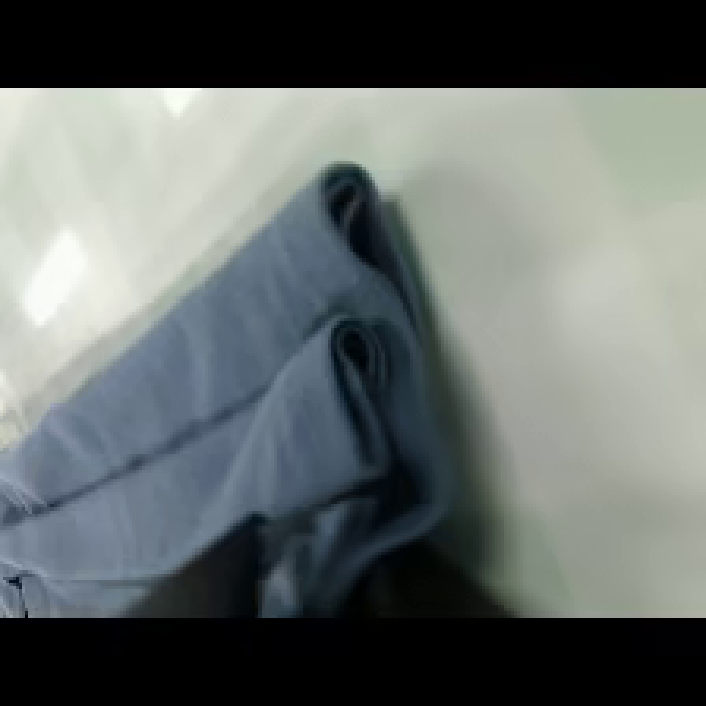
> How far is the spot at (600, 187) from me, looking through this camera?
116 millimeters
> What is the distance between the camera and the spot at (392, 341)?
154 millimeters
> Give the 3D distance separating the spot at (575, 282) and the spot at (600, 187).
17 millimeters
> From this vantage point, how far off is the spot at (99, 149)?
233 millimeters
